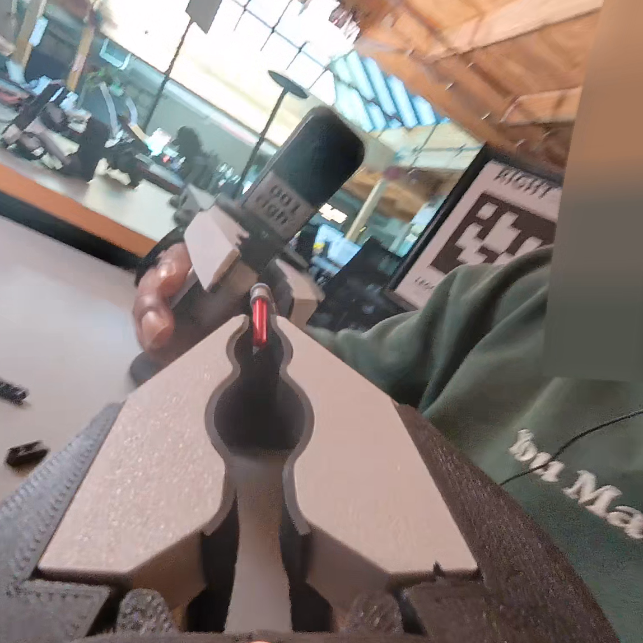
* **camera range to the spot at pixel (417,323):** 44.8 cm
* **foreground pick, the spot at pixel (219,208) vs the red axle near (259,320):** The red axle near (259,320)
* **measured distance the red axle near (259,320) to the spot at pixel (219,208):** 15.5 cm
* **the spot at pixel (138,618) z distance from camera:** 5.2 cm
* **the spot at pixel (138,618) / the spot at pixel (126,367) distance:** 36.9 cm
